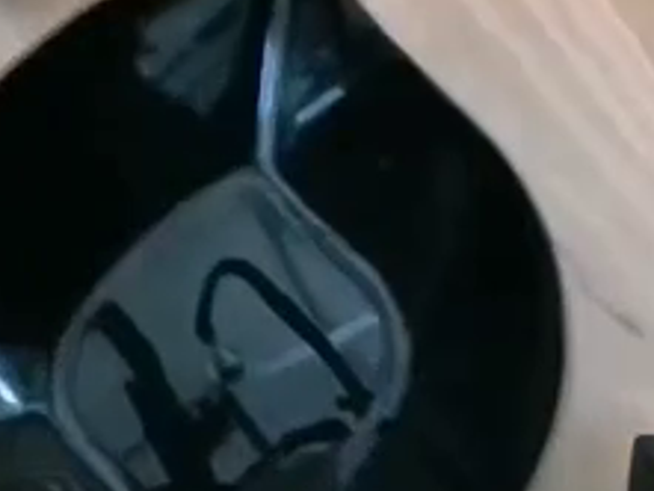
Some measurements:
What's the spatial distance between pixel (66, 264) and pixel (16, 459), in cm?
Answer: Around 2.6 cm.
depth of pixel (318, 208)
In cm, please.
Answer: Around 12.4 cm.
distance from camera to pixel (16, 459), in cm?
Answer: Around 12.2 cm.
Pixel (34, 90) — depth, in cm?
Answer: Around 12.3 cm.
Distance from camera: which is greater, pixel (489, 456) or pixel (608, 16)?
Answer: Pixel (608, 16).
does the camera sit more than 6 cm from pixel (66, 264)
Yes or no?
Answer: Yes.
i need the depth for pixel (412, 436)
In cm, please.
Answer: Around 11.6 cm.
